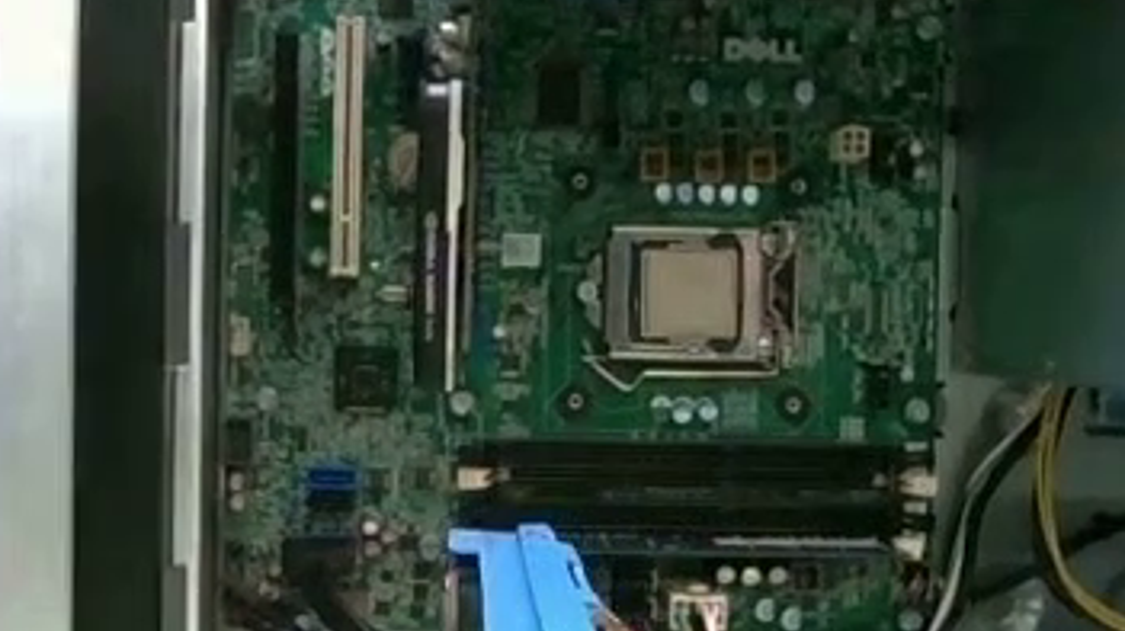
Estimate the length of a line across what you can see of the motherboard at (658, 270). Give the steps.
Physical span ~ 24.3 cm
Opposite edges: (226, 265), (937, 274)
Apparent span = sqrt((937 - 226)**2 + (274 - 265)**2) = 711 px
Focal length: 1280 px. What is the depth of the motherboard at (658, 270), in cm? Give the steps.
Distance = focal length * physical span / apparent span = 1280 * 24.3 / 711 = 43.7 cm
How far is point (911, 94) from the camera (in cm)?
43.3
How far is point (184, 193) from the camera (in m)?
0.28
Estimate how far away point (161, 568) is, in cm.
27.9
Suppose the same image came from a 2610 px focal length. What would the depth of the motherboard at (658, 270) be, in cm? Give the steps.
Distance = focal length * physical span / apparent span = 2610 * 24.3 / 711 = 89.2 cm
